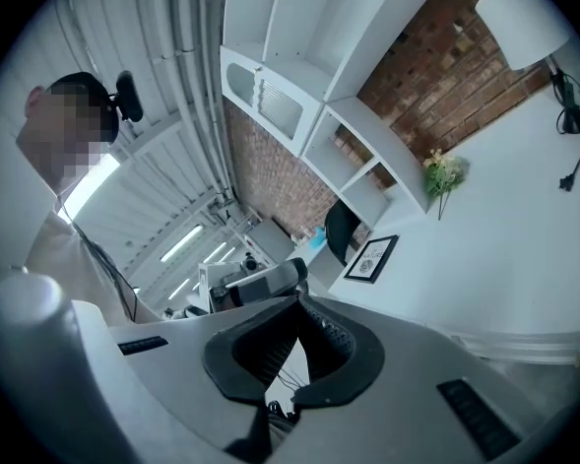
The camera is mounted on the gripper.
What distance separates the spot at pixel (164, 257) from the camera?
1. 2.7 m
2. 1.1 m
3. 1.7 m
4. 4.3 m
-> 1
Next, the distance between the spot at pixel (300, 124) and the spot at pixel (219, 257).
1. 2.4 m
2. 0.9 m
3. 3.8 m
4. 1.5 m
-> 3
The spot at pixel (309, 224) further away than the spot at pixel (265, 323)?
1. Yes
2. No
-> 1
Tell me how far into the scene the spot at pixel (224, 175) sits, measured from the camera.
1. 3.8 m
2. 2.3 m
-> 2
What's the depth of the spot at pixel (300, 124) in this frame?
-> 0.5 m.
